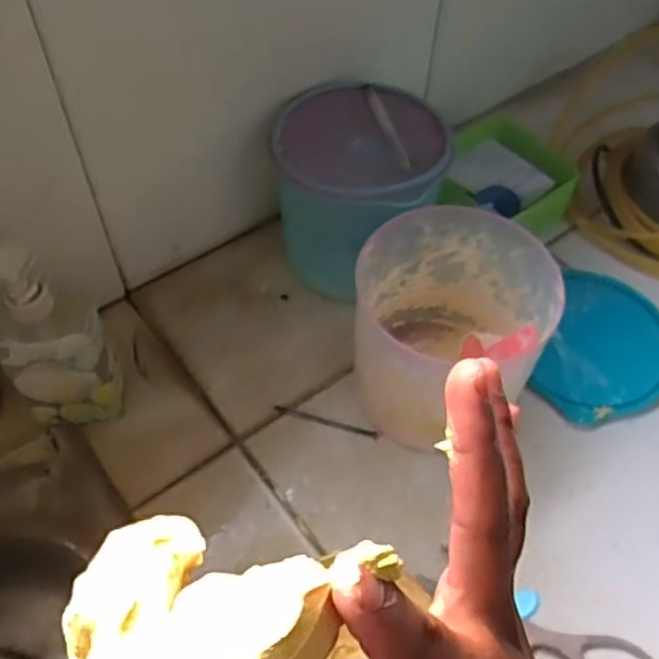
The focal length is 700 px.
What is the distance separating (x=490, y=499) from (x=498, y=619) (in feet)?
0.16

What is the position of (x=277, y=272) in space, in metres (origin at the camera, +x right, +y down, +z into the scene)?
(-0.055, -0.060, 0.744)

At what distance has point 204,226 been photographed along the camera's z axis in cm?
74.5

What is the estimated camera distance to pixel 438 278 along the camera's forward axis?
0.67m

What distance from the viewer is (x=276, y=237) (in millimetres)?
763

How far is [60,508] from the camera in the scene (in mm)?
614

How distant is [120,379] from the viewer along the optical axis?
2.159ft

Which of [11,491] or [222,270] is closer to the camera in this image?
[11,491]

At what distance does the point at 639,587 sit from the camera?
0.57 metres

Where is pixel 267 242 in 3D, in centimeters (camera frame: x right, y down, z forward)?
(-6.7, -9.4, 76.2)

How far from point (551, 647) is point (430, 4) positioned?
0.61 metres

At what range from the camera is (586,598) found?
1.856ft

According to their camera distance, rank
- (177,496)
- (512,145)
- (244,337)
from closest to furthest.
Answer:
(177,496), (244,337), (512,145)

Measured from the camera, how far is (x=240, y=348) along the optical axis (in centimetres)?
69.4

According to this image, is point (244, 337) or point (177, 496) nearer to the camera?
point (177, 496)

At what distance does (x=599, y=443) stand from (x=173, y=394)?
39.6cm

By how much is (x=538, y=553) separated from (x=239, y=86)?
0.52 meters

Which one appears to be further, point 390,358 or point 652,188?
point 652,188

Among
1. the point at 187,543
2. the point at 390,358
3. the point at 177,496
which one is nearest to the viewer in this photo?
the point at 187,543

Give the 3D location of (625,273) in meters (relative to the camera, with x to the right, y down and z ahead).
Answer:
(0.324, -0.062, 0.771)

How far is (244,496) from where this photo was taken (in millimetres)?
600

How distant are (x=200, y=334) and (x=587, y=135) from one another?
518mm

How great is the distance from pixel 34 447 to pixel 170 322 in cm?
17.3
